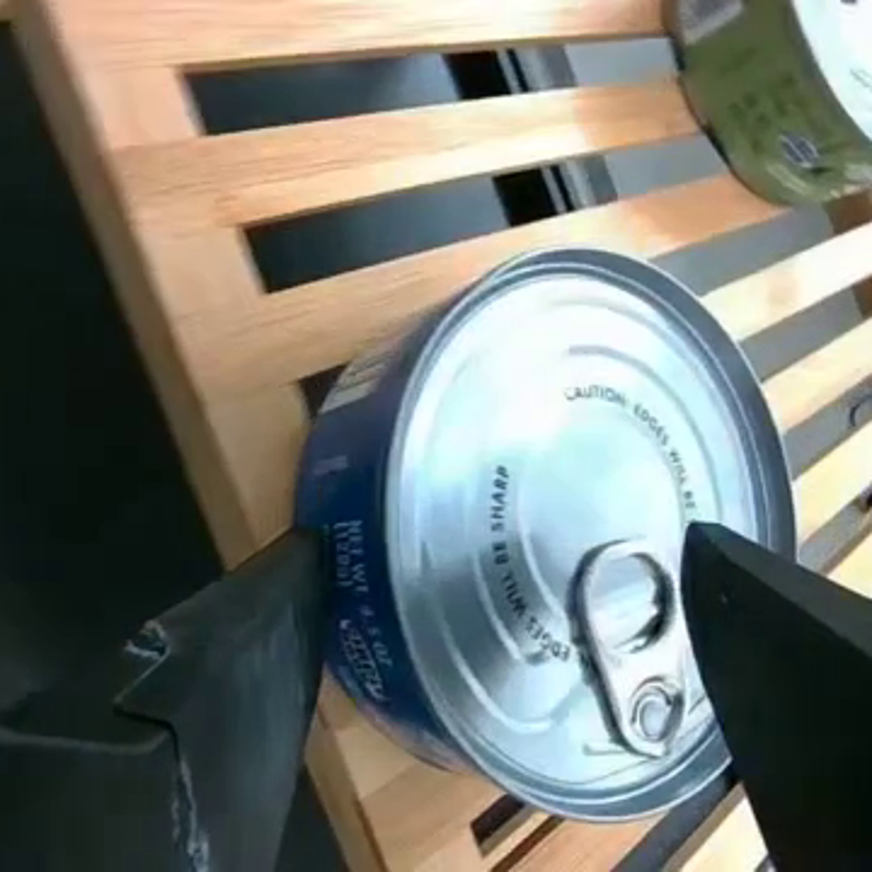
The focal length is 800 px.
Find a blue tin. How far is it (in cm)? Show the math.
Pixel: (541, 524)
Edges: (466, 767), (622, 255)
Apparent size = sqrt((622 - 466)**2 + (767 - 255)**2) = 535 px
Physical size ~ 8.3 cm
Depth = focal length * physical size / apparent size = 800 * 8.3 / 535 = 12.4 cm
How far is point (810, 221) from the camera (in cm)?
23.9
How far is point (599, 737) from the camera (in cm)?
11.8
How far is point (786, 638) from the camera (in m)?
0.079
